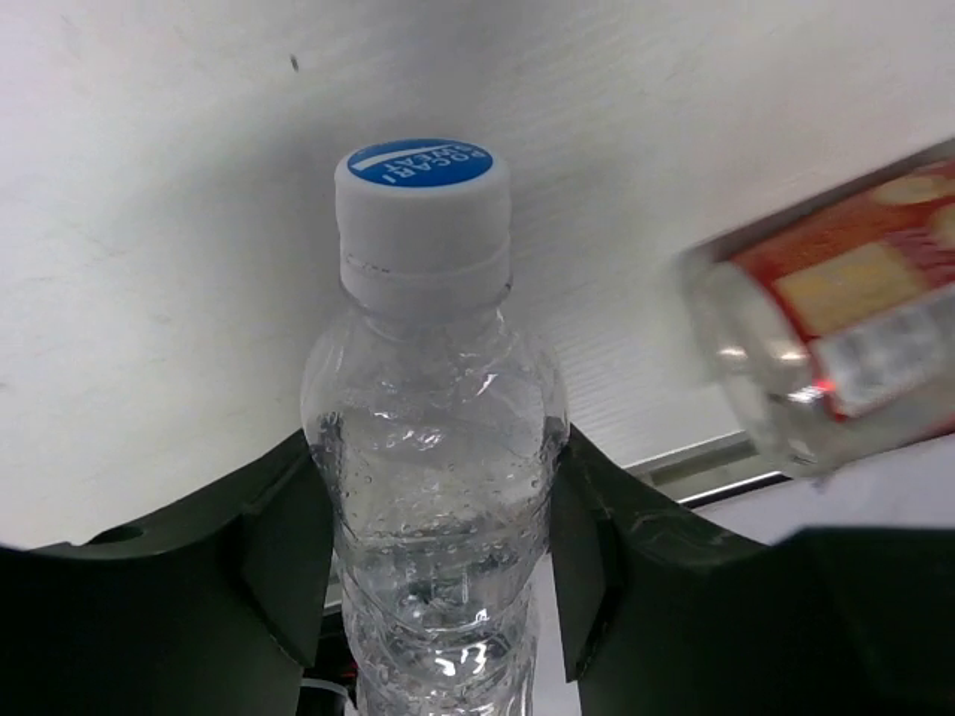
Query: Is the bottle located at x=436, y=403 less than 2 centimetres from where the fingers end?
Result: No.
